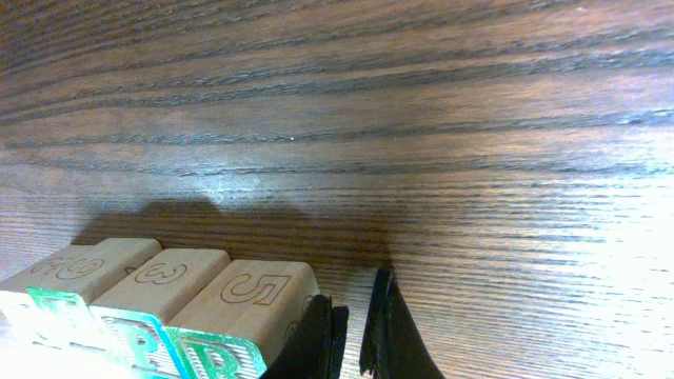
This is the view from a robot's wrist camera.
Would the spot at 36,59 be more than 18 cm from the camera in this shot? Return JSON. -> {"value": false}
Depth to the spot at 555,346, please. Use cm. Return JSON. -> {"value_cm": 8.4}
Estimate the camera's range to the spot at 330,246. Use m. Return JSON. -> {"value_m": 0.097}
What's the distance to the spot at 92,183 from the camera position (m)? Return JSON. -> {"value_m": 0.124}
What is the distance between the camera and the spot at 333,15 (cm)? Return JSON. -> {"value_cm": 7.0}
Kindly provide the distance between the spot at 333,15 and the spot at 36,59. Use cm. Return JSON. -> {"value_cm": 10.1}
